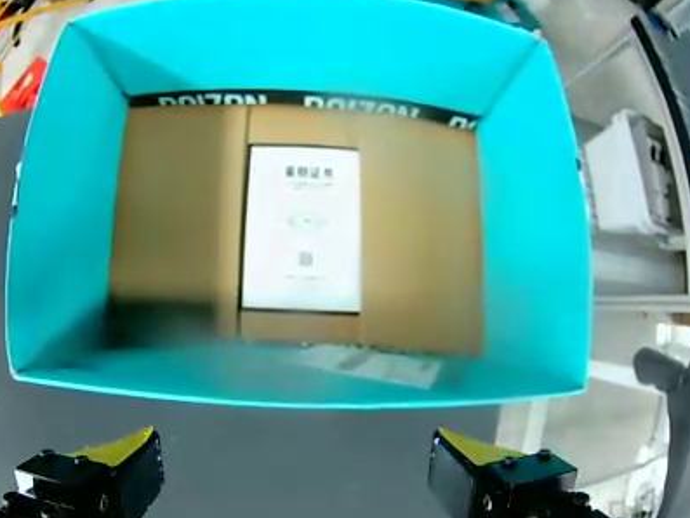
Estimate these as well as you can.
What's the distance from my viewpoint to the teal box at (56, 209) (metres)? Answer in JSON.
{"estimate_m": 0.220}

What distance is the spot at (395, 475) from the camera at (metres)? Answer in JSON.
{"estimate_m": 0.336}

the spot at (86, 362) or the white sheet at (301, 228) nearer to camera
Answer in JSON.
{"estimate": "spot at (86, 362)"}

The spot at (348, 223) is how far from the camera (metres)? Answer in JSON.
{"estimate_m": 0.358}

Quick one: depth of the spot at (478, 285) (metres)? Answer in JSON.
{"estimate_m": 0.362}

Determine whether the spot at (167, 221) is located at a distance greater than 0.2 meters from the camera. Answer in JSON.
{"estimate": true}

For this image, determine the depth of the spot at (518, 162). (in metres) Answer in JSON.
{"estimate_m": 0.307}

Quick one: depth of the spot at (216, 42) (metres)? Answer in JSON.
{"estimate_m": 0.265}

